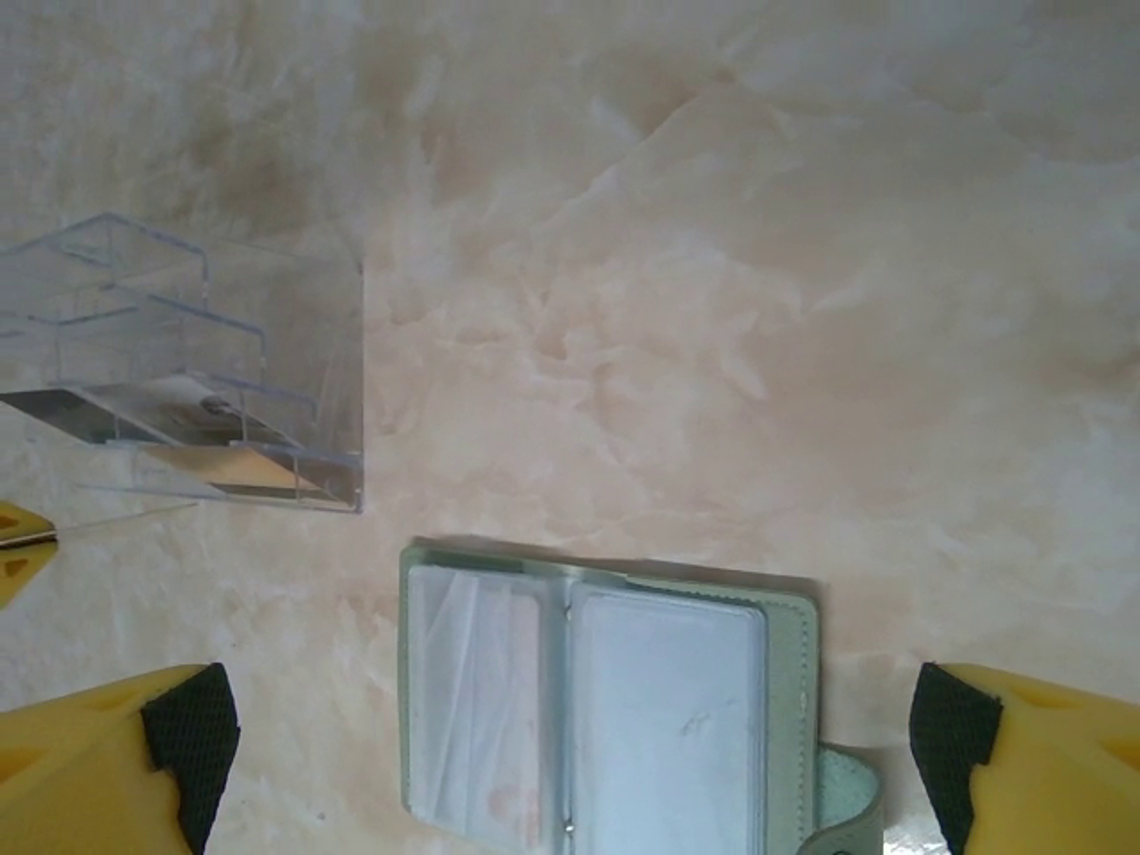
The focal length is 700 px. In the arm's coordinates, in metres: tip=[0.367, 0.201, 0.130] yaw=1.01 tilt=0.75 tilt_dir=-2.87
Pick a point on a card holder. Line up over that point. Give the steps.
Card holder: at (517, 693)
Going straight down, the gripper lands at: (820, 572)
Gap right in the image ≈ -0.098 m
Gap up in the image ≈ -0.049 m
Image right, in the arm's axes = (cos(yaw), sin(yaw)) = (cos(1.01), sin(1.01)) = (0.532, 0.847)
Image up, in the arm's axes = (-sin(yaw), cos(yaw)) = (-0.847, 0.532)
Move = gap right × image right + gap up × image up = -0.098 × (0.532, 0.847) + (-0.049) × (-0.847, 0.532) = (-0.011, -0.109) m
Goal = tip + move = (0.367, 0.201) + (-0.011, -0.109) = (0.356, 0.092) m
Length of the move = √((-0.011)² + (-0.109)²) = 0.110 m
Lined up before the move (within 0.02 m)? 0.110 ≥ 0.02, so no
